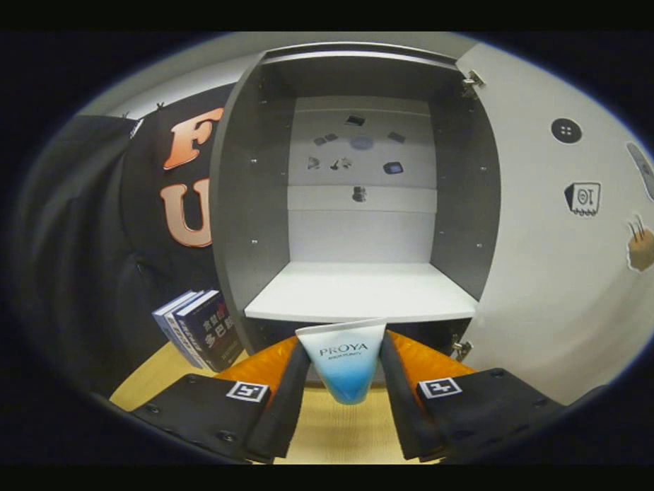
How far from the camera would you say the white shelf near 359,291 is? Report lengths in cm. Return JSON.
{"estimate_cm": 38.5}
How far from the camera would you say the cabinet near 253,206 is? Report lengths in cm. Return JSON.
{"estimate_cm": 35.3}
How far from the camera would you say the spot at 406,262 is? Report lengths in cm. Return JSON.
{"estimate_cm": 55.9}
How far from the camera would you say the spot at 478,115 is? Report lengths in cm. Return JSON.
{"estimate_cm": 26.4}
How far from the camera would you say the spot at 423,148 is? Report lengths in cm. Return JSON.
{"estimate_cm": 49.5}
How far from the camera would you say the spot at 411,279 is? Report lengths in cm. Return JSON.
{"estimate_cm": 43.4}
